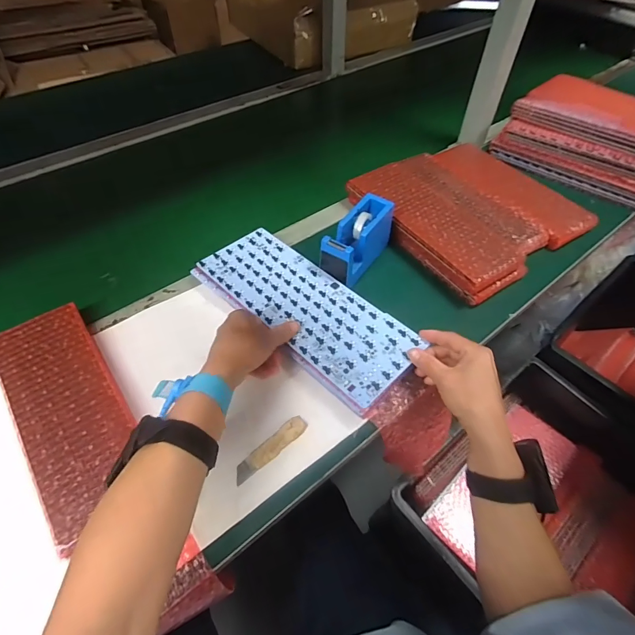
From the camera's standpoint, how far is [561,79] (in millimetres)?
895

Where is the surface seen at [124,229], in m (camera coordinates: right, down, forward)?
(-0.426, -0.195, 0.861)

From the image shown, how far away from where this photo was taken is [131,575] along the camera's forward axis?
0.837 ft

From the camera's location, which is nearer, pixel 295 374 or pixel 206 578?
pixel 206 578

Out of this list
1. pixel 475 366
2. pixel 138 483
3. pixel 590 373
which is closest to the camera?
pixel 138 483

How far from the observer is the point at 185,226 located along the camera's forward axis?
941 mm

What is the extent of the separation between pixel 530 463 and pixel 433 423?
0.13 m

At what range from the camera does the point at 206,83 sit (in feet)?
3.37

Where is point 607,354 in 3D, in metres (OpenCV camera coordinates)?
(0.781, 0.099, 1.055)

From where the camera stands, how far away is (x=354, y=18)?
107.0cm

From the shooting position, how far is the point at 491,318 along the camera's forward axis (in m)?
0.85

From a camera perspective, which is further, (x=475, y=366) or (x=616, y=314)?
(x=616, y=314)

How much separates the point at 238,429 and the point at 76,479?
0.16 metres

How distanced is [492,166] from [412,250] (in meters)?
0.29

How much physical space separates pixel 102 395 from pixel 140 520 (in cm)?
20.2

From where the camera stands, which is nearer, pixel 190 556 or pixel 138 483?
pixel 138 483

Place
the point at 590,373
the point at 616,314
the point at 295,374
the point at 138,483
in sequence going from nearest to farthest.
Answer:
the point at 138,483 < the point at 295,374 < the point at 590,373 < the point at 616,314

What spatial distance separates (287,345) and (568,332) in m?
1.02

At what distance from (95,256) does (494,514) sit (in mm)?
845

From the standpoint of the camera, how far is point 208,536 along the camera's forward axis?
14.54 inches

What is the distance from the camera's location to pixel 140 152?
852 millimetres

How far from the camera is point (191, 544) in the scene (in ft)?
1.19

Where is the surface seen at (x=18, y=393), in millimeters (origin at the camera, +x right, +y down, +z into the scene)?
(-329, 84, 431)
